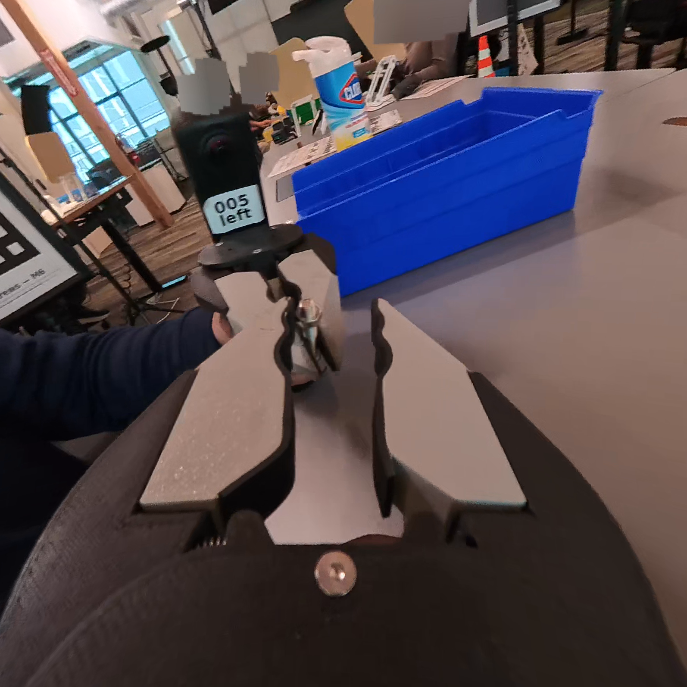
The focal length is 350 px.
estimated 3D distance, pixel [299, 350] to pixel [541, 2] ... 140.3 cm
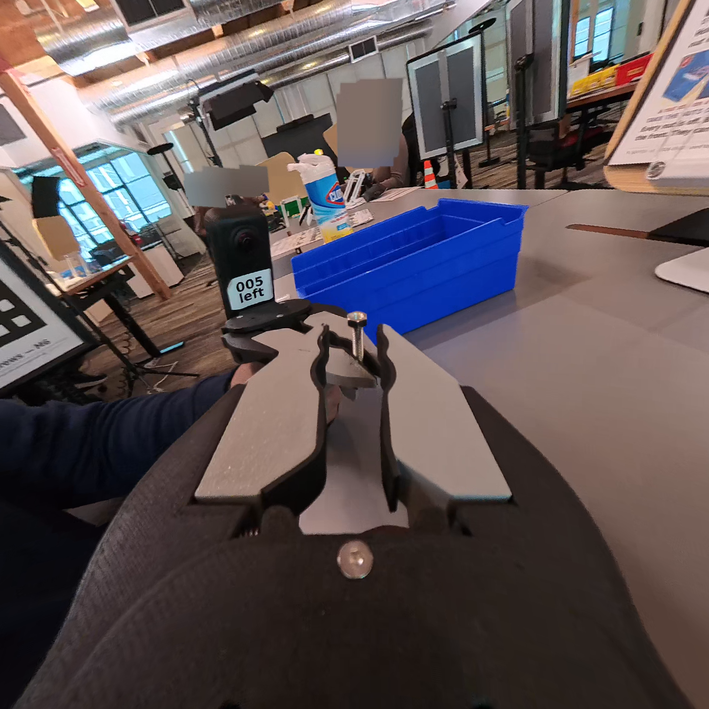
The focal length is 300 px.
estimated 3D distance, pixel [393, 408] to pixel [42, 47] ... 562.7 cm
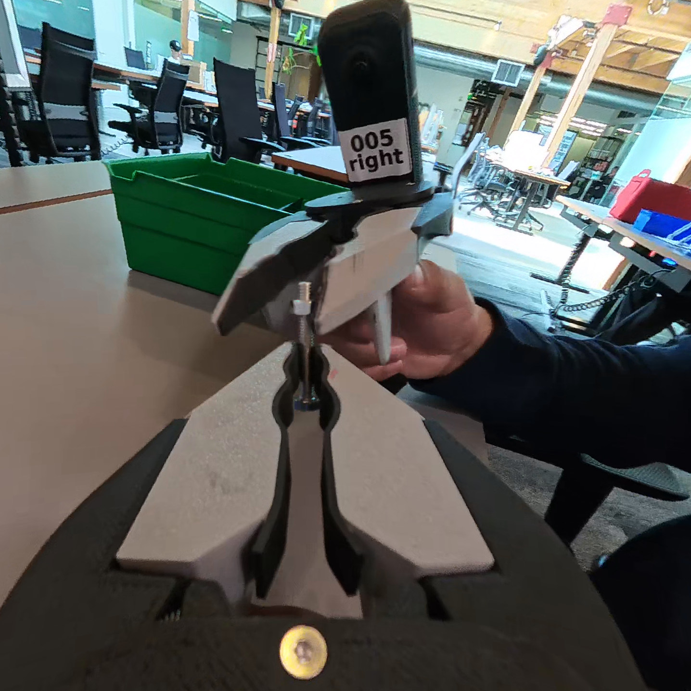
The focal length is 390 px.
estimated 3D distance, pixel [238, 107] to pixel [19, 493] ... 251.2 cm
